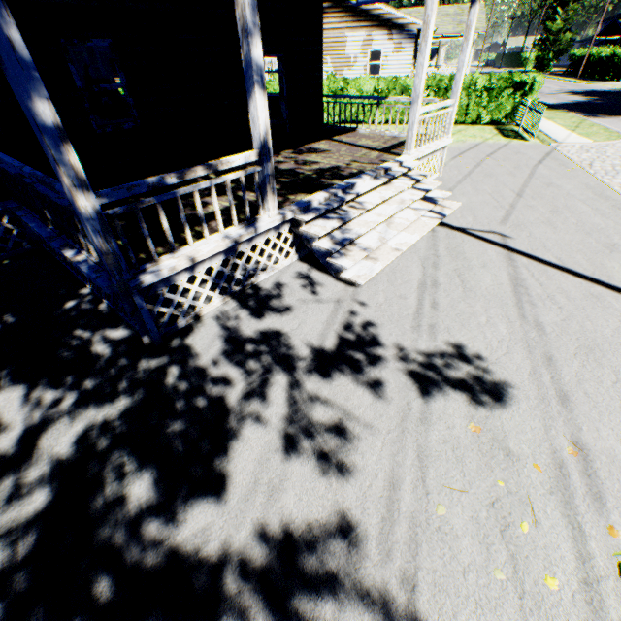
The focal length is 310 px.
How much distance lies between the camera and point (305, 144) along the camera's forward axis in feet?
32.7

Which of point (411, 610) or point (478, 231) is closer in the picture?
point (411, 610)

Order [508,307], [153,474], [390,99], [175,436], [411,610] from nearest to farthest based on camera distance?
[411,610] < [153,474] < [175,436] < [508,307] < [390,99]

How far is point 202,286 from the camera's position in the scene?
218 inches

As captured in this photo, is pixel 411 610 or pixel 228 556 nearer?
pixel 411 610

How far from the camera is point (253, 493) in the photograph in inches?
112

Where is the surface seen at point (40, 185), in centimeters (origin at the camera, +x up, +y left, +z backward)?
(170, 368, -423)

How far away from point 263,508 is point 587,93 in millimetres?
40875

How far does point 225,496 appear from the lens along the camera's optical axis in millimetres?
2846

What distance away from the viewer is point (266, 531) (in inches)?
103

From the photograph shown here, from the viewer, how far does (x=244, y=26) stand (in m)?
3.70

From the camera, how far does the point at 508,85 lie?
15.5m

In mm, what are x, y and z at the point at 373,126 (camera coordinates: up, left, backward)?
(10585, -3603, -17875)

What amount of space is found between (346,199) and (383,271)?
1.57 m

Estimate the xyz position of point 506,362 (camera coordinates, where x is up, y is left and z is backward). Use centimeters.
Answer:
(-66, -250, -397)

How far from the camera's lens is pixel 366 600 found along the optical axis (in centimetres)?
227

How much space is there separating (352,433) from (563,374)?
2.75 metres

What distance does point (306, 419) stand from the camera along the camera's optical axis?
343 cm

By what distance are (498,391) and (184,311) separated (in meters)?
4.30

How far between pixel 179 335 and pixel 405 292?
11.9 ft

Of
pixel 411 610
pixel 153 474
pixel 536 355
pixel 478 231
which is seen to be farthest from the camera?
pixel 478 231

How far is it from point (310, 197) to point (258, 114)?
1843 millimetres

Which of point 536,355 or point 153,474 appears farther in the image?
point 536,355
